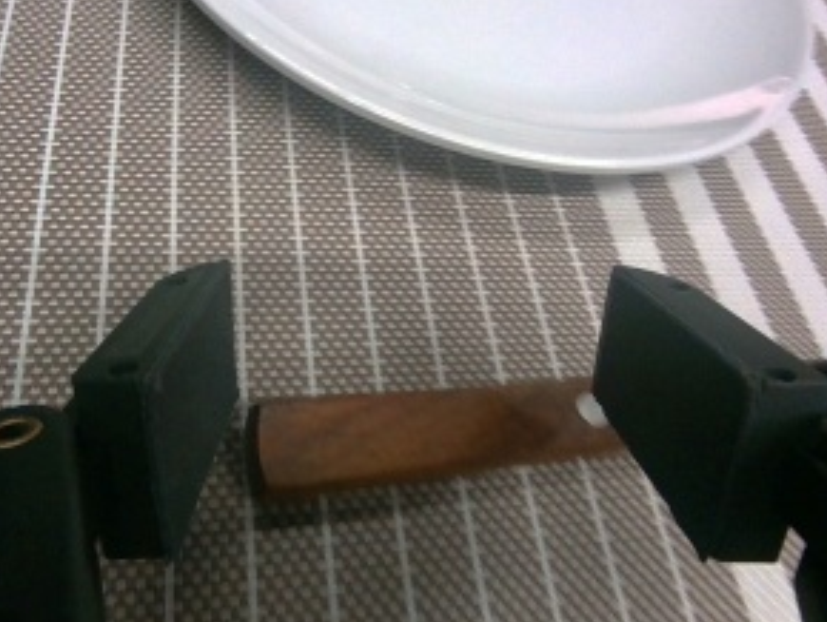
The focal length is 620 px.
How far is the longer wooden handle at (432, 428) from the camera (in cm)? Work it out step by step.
Real span ~ 1.5 cm
Endpoints: (430, 392), (436, 477)
Apparent span = sqrt((436 - 430)**2 + (477 - 392)**2) = 85 px
Distance = focal length * real span / apparent span = 620 * 1.5 / 85 = 10.9 cm
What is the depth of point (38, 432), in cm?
6.4
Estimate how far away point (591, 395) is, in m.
0.11
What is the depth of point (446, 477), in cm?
11.4
